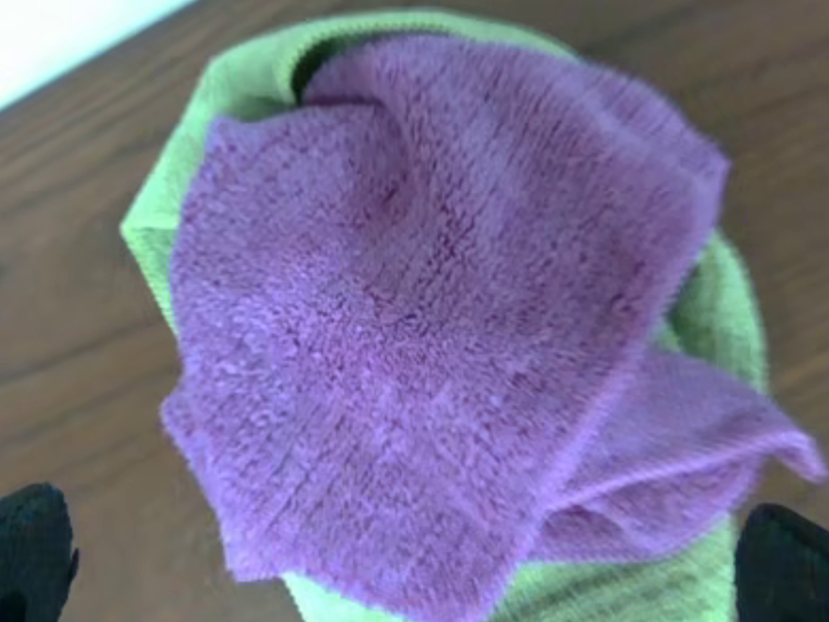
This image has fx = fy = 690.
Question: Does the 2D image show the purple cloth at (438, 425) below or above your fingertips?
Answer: In the 2D image, the purple cloth at (438, 425) is above the fingertips.

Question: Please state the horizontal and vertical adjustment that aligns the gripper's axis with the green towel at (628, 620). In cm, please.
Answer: The in-plane displacement from the gripper axis to the green towel at (628, 620) amounts to 6.2 centimetres right and 8.8 centimetres down.

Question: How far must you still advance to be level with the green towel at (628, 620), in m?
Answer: About 0.063 metres along the axis.

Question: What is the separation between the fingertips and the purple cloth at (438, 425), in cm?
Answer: About 8.5 centimetres straight-line.

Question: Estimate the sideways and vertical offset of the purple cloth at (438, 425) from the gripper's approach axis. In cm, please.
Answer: It's 0.9 centimetres right and 3.3 centimetres down in the gripper's frame.

